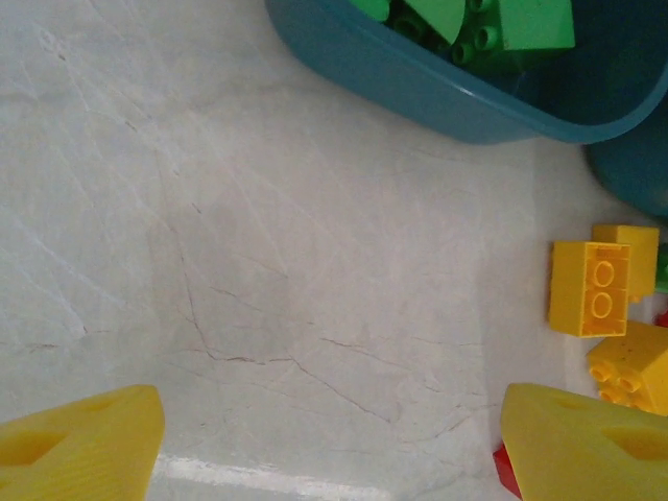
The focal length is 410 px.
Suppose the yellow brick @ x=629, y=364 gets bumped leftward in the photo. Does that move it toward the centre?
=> yes
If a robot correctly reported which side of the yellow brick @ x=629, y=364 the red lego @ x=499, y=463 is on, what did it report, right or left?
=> left
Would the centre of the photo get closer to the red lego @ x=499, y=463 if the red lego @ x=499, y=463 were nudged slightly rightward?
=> no
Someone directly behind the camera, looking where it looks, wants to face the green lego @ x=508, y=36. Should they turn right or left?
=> right
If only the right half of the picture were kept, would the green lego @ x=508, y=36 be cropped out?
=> no
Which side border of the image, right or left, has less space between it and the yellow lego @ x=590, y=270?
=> right
